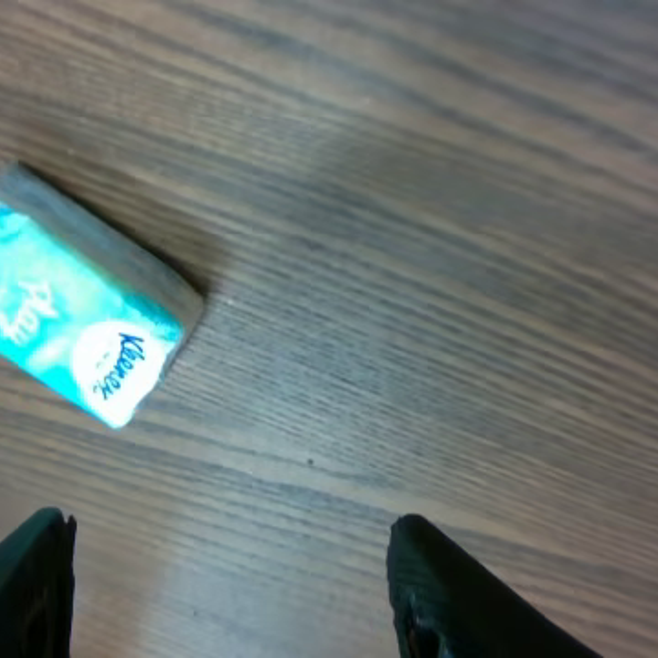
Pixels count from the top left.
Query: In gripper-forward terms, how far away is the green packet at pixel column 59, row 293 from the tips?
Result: around 8.4 cm
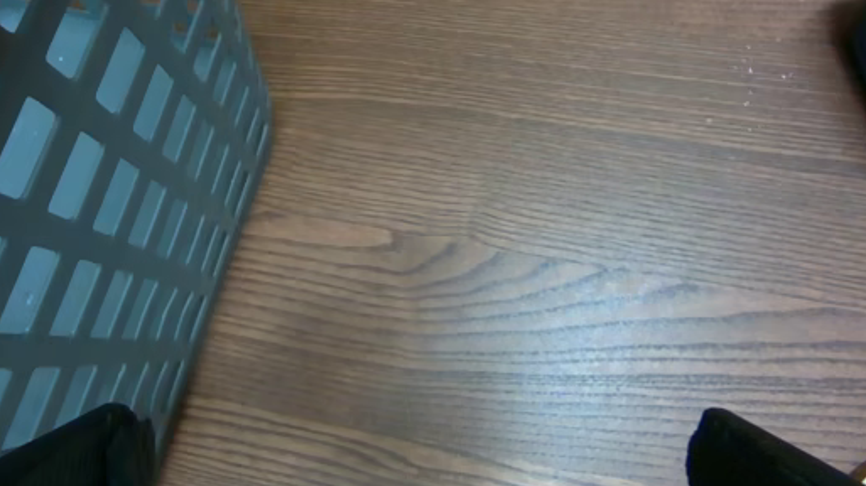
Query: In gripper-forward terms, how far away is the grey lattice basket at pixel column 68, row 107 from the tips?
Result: around 9.4 cm
